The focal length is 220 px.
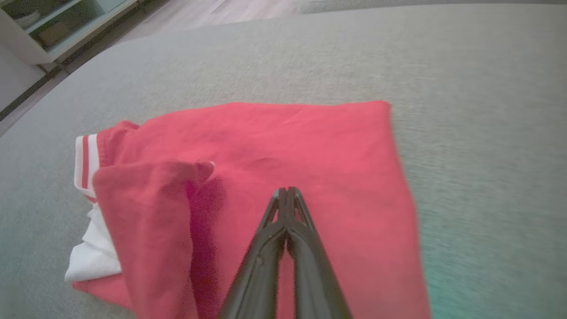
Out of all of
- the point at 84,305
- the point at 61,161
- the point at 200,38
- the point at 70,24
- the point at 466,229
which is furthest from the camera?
the point at 70,24

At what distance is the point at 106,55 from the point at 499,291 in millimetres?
616

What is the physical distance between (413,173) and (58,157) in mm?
356

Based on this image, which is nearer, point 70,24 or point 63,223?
point 63,223

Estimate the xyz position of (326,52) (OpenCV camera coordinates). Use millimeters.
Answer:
(42, -123, 214)

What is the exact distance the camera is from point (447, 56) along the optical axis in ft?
0.58

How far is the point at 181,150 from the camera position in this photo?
0.15m

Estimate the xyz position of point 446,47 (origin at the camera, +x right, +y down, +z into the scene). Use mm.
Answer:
(141, -113, 184)

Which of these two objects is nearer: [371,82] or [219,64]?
[371,82]

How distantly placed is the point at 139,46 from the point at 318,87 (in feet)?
1.24

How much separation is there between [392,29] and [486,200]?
0.19 meters

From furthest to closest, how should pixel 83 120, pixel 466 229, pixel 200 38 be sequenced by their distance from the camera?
pixel 200 38 → pixel 83 120 → pixel 466 229

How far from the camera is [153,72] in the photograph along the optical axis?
289 millimetres

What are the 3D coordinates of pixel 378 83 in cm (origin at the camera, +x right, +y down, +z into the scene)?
(7.6, -7.5, 17.4)

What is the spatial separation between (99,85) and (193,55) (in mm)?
161

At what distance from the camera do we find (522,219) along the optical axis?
0.347 ft

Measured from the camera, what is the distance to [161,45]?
0.35m

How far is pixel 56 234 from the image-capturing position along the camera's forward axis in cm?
18.6

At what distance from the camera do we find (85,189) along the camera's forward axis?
148mm

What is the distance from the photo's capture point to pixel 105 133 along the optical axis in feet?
0.55

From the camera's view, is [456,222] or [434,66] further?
[434,66]

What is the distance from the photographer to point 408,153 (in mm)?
137

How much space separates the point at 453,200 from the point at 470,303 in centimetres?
5.1
